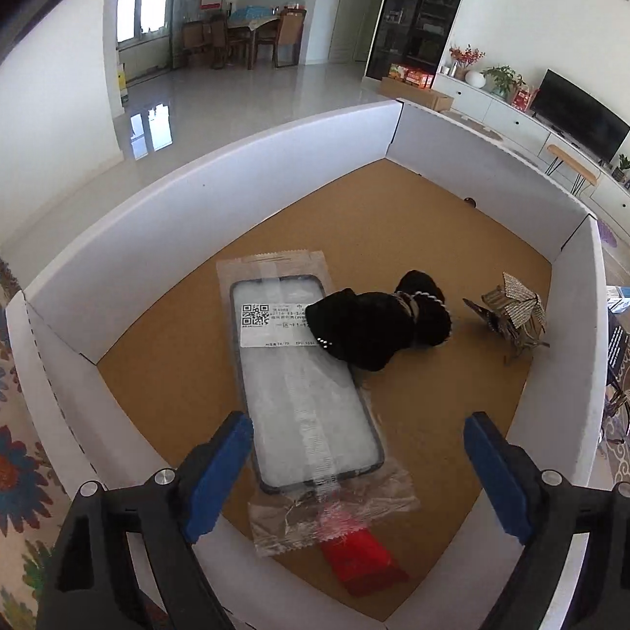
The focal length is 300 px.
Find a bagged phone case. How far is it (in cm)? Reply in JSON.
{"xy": [304, 382], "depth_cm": 17.8}
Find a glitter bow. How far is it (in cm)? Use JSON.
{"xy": [514, 309], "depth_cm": 20.5}
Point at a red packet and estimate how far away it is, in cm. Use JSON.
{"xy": [363, 556], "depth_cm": 14.5}
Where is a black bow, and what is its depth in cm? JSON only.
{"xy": [383, 323], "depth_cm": 18.4}
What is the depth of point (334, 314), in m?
0.183
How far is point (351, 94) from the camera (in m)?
2.163
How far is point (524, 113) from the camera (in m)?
1.795
